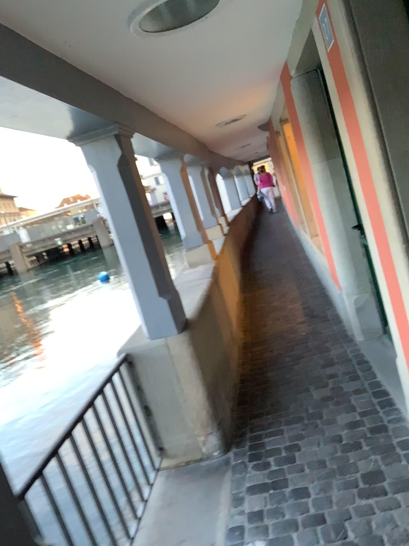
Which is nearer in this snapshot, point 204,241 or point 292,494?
point 292,494

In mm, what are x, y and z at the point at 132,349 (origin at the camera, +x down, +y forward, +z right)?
(464, 2545, -400)

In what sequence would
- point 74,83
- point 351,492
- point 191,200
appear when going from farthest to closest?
1. point 191,200
2. point 351,492
3. point 74,83

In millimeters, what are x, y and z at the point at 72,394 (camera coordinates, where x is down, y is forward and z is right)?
(545, 1941, -561)

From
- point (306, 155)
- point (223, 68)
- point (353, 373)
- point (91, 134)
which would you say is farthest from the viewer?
point (306, 155)

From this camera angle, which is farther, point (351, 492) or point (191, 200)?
point (191, 200)

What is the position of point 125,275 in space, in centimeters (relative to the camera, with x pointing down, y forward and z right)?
(4, 251, -43)

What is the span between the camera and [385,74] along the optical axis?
1446mm

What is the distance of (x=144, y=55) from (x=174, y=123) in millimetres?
2133

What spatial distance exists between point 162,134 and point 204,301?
4.61 feet

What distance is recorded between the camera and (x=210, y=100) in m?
3.44

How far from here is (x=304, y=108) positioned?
313cm

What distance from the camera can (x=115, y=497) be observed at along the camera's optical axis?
6.43 feet

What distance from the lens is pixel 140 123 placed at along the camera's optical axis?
115 inches

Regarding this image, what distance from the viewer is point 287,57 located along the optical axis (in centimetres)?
281

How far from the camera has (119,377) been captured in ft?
7.66

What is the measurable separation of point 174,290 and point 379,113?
4.95ft

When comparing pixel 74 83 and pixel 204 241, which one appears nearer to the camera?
pixel 74 83

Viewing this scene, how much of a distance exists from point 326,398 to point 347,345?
73 cm

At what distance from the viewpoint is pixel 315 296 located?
472 centimetres

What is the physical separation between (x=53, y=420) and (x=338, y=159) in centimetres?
236

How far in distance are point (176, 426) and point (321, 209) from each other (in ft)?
6.21

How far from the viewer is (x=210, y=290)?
353cm
